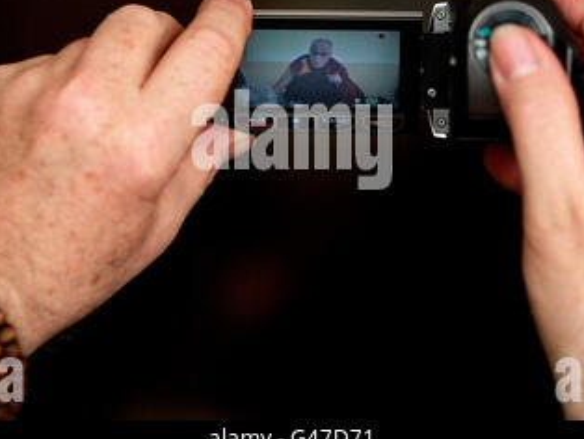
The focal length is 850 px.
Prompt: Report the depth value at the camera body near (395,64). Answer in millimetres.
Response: 320

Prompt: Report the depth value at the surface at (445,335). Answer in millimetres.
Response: 356

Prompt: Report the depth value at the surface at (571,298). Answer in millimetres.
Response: 238

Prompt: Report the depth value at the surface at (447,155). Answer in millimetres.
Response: 357

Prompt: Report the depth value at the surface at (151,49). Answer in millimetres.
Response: 259

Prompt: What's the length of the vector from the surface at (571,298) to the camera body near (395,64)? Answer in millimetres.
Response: 118

